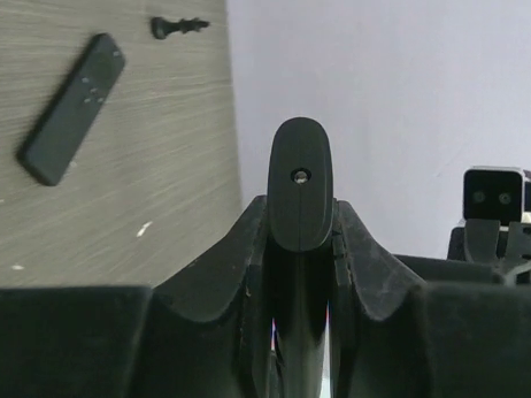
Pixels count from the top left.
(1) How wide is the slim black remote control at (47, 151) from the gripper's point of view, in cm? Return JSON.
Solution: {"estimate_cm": 3.7}
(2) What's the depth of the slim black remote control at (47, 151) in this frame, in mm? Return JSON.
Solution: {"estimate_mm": 376}
